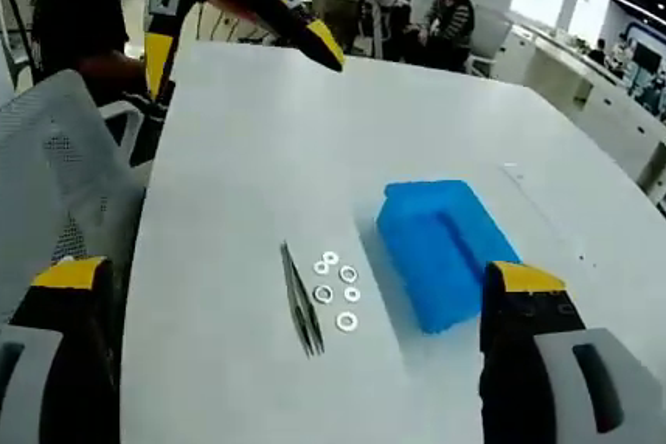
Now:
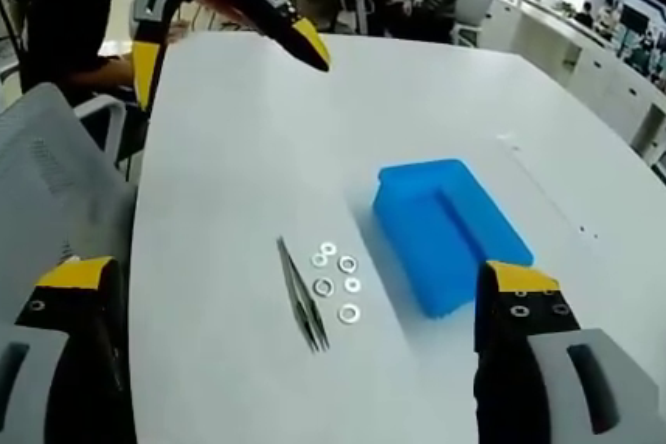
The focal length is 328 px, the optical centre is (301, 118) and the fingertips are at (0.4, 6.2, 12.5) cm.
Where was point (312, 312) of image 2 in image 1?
[310, 317]
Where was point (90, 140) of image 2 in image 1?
[104, 129]
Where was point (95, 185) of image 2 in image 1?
[105, 178]
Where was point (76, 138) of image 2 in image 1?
[90, 125]
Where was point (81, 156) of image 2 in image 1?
[93, 144]
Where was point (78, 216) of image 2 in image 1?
[85, 210]
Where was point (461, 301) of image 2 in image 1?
[459, 318]
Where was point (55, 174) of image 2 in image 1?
[64, 162]
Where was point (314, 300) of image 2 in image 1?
[313, 306]
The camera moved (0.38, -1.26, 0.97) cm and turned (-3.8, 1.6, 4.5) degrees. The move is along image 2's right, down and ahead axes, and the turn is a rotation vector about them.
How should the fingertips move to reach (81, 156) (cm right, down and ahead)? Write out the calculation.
Same point in image 1: (93, 144)
Lens distortion: noticeable, but triangulation still works here
Corrected for the turn = (93, 144) rotated by (3.8, -1.6, -4.5) degrees = (83, 139)
Parallax in y = 139 - 156 = -17 px
Pixels from centre = 139 - 118 = 21 px
Depth = (focal length * move down - pixels from centre * move ahead) / parallax = (328 * (-1.26) - 21 * 0.97) / (-17) = (-413.28 - 20.37) / (-17) = -433.65 / (-17) = 25.5 cm
Right of the camera ~ -20.5 cm
Down from the camera ~ 3.5 cm
Offset = (right, down, depth) - fingertips = (-20.5, 3.5, 25.5) - (0.4, 6.2, 12.5) = (-20.9, -2.7, 13.0) cm
Would the fingertips close on that exact spot? no
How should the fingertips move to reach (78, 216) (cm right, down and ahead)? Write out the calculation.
Same point in image 1: (85, 210)
Lens distortion: too large to triangulate
Depth by eye ~ 25.1 cm
Right of the camera ~ -21.3 cm
Down from the camera ~ 9.4 cm
Offset = (right, down, depth) - fingertips = (-21.3, 9.4, 25.1) - (0.4, 6.2, 12.5) = (-21.7, 3.2, 12.6) cm
Would the fingertips close on that exact spot? no
